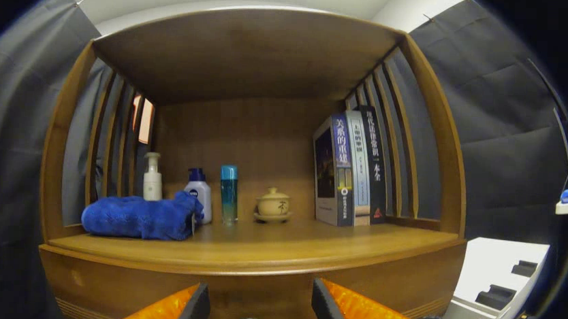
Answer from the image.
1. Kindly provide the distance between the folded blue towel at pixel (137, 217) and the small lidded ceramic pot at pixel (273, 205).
29.3 cm
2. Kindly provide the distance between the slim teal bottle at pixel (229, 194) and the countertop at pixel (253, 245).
24.2 cm
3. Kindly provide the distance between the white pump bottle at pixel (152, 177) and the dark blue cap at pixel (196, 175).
10.9 cm
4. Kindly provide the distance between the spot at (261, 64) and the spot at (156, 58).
22.2 cm
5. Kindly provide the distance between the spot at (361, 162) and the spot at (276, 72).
29.9 cm
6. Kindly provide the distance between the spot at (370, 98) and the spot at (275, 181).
34.0 cm
